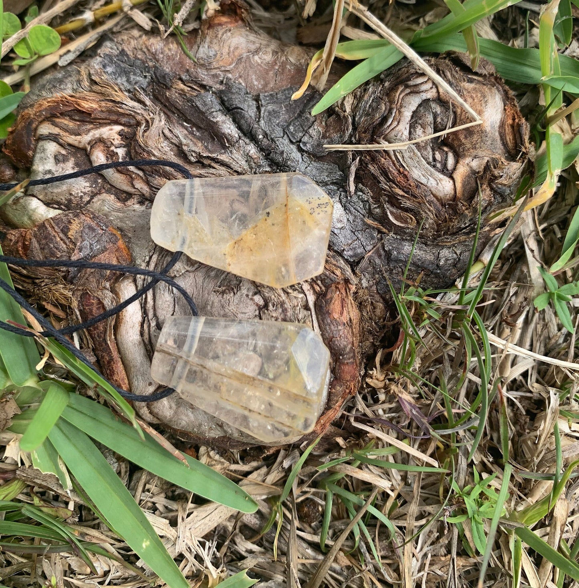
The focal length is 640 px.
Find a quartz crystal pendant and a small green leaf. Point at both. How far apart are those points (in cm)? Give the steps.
Quartz crystal pendant: at (247, 224), depth ≈ 15.9 cm
Small green leaf: at (359, 76), depth ≈ 15.9 cm
Offset across the image ≈ 4.6 cm
Depth offset = 15.9 - 15.9 = 0.0 cm
Total distance = √(offset across the image² + depth offset²) = √(4.6² + 0.0²) = 4.6 cm
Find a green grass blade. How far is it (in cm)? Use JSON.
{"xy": [154, 454], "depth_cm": 16.5}
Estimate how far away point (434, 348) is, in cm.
18.1
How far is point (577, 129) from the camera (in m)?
0.173
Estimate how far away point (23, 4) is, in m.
0.174
